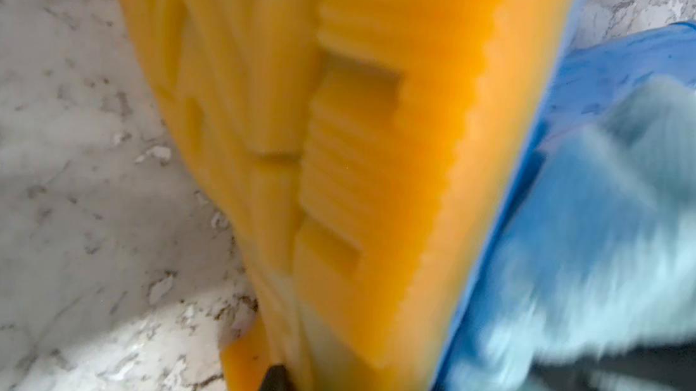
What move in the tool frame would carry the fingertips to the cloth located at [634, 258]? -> right by 6.7 cm / up by 2.3 cm / forward by 1.2 cm
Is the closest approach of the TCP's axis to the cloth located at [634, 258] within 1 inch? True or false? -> false
